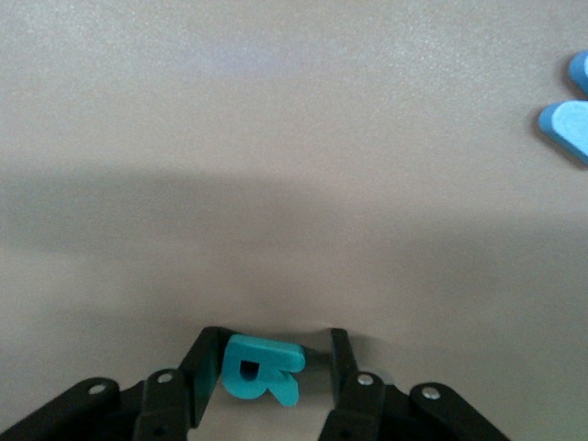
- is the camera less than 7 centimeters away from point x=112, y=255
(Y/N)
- N.
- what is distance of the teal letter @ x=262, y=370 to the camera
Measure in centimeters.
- 14.7 centimeters, roughly.
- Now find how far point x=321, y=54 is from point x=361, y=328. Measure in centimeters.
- roughly 10.9 centimeters
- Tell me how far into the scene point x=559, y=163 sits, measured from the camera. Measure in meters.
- It's 0.133 meters away.
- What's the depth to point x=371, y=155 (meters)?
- Maybe 0.133 meters.
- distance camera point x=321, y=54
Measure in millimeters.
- Close to 125 millimeters.
